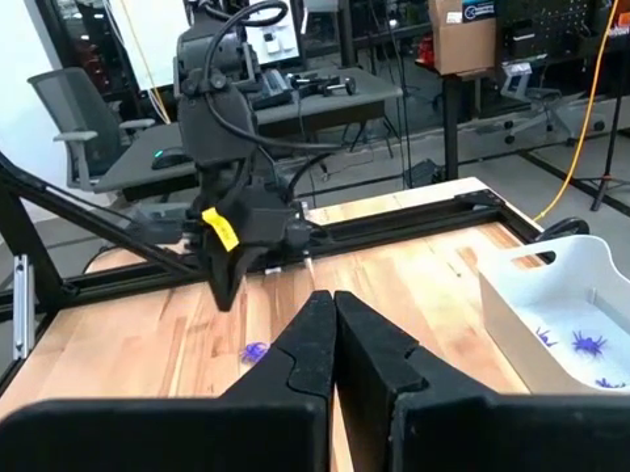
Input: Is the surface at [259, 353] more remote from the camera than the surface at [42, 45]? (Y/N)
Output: N
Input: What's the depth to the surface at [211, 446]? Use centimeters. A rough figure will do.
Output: 3
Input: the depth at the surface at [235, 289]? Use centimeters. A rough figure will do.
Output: 44
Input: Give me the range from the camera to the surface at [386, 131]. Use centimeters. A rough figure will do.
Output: 355
